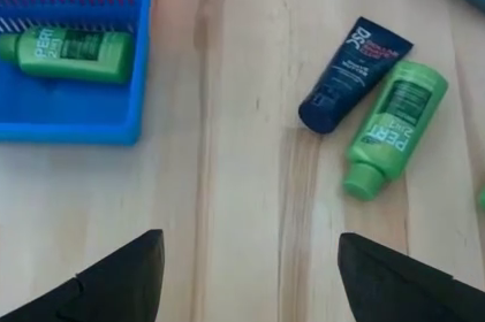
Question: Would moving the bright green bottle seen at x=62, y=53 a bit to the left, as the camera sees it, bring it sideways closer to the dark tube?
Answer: no

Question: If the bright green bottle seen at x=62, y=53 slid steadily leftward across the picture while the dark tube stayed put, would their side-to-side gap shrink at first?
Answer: no

